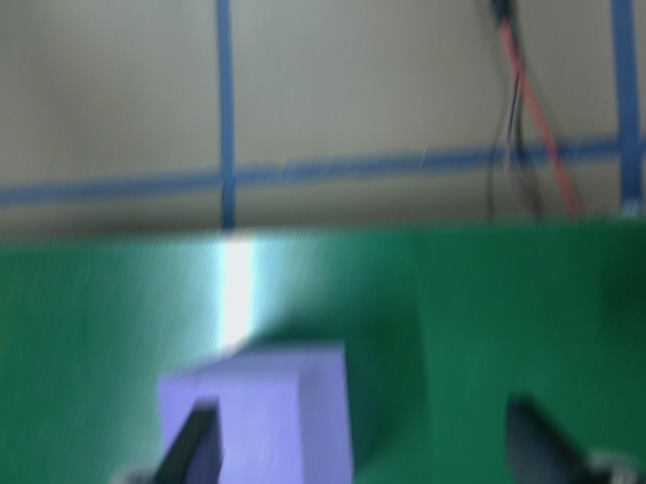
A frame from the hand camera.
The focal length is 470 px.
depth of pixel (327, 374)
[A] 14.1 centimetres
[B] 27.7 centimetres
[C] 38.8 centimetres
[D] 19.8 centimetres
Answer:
D
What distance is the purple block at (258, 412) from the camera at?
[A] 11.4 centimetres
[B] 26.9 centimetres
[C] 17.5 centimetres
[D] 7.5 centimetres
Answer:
C
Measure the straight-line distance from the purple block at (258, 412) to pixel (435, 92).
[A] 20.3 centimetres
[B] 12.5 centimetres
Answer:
A
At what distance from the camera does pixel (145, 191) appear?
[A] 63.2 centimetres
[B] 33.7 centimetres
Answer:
B
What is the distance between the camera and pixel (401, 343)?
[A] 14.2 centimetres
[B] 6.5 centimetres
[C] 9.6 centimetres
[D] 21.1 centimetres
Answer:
D
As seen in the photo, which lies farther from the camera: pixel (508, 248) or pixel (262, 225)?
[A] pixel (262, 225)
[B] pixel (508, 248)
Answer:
A
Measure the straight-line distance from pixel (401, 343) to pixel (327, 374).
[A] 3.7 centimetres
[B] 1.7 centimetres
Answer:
A
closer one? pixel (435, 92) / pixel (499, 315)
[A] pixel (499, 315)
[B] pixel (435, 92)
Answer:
A
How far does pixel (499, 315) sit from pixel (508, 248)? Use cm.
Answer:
2.9 centimetres
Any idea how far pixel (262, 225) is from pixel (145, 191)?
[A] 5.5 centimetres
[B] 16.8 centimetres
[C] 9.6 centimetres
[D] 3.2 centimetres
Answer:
C
